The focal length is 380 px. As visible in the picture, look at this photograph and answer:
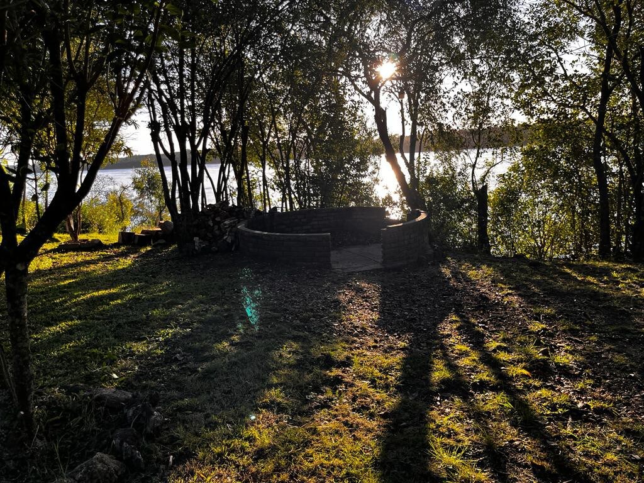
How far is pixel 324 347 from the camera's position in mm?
4625

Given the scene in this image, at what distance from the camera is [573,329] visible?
191 inches

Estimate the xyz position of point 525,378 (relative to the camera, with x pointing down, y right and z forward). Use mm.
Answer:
(1396, 2066, 3865)

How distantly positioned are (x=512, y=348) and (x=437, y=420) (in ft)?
5.91

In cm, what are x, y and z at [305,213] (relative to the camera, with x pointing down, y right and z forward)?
(-80, -46, 1085)

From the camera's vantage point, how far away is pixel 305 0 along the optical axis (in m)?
9.15

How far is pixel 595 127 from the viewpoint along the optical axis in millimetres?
12336

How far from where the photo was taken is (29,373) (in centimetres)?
274

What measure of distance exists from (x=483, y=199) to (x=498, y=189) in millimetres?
5410

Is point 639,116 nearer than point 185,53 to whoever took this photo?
No

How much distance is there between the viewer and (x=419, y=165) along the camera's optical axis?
58.9 ft

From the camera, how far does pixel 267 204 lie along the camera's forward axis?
21.5 meters

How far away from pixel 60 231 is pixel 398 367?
23082mm

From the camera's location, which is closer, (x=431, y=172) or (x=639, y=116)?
(x=639, y=116)

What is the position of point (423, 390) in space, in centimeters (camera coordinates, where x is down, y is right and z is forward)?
(146, 100, 374)

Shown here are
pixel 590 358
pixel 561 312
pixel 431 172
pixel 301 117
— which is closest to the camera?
pixel 590 358

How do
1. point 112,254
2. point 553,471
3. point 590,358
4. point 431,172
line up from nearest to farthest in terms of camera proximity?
point 553,471
point 590,358
point 112,254
point 431,172

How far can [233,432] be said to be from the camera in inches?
121

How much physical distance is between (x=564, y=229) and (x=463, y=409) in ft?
60.4

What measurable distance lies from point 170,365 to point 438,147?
16979mm

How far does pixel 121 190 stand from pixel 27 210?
496 inches

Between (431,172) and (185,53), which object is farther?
(431,172)

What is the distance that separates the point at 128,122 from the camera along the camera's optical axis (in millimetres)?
3750
